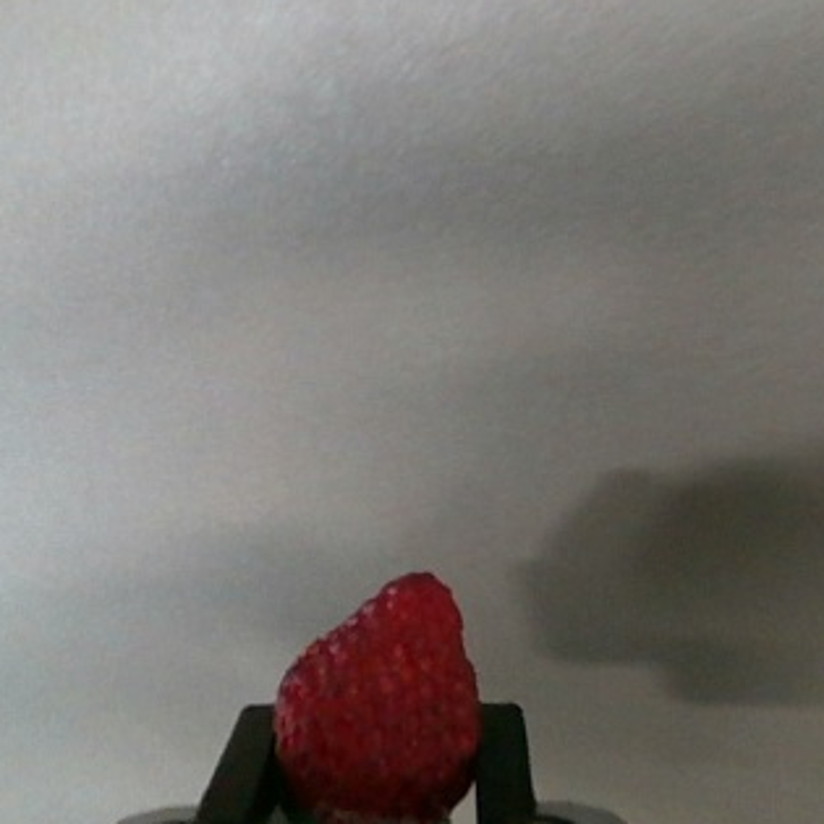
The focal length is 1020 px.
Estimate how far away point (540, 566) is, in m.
0.18
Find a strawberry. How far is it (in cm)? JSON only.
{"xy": [375, 715], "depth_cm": 14.0}
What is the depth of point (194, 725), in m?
0.26
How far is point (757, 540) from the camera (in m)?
0.16
